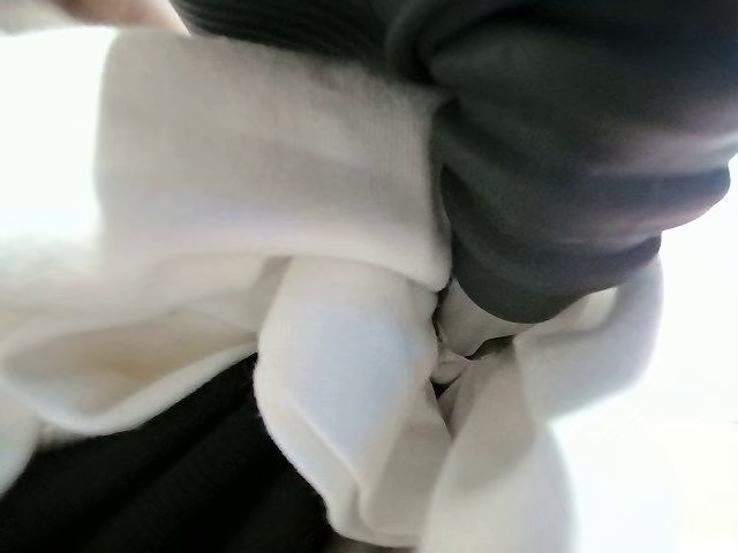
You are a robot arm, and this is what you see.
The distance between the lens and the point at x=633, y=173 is 7.1 cm.
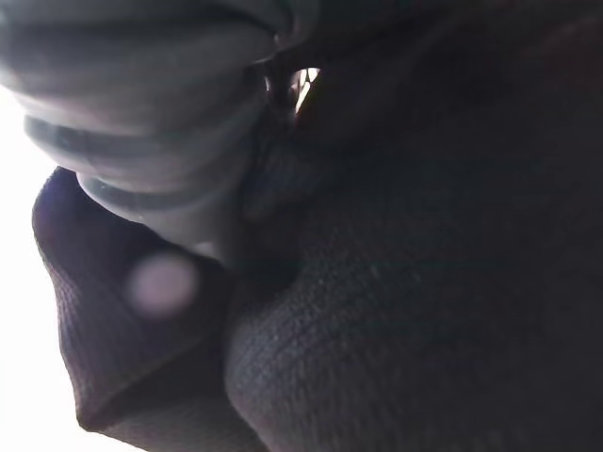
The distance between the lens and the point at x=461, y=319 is 5.0 cm.
